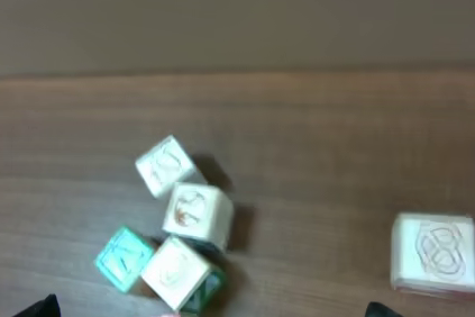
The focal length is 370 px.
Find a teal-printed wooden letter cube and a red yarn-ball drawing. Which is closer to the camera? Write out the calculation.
Teal-printed wooden letter cube: pixel (122, 259), depth ~ 20.8 cm
Red yarn-ball drawing: pixel (440, 241), depth ~ 16.3 cm
Compare the depths: 16.3 < 20.8
Closer to the camera: red yarn-ball drawing
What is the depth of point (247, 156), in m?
0.243
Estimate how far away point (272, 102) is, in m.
0.253
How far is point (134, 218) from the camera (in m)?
0.251
